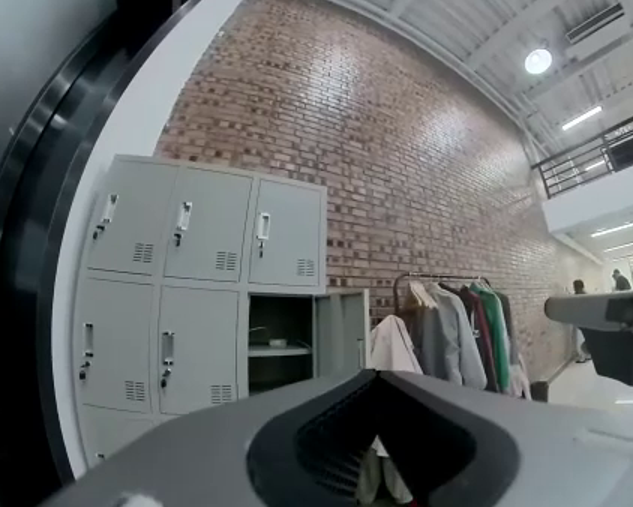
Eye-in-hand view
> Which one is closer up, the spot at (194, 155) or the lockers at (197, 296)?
the lockers at (197, 296)
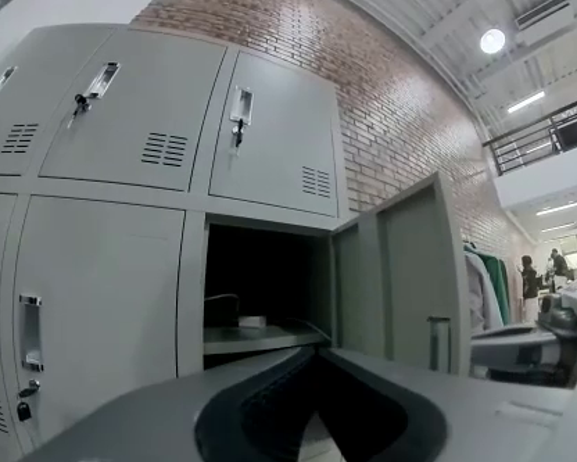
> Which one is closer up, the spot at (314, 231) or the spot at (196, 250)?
the spot at (196, 250)
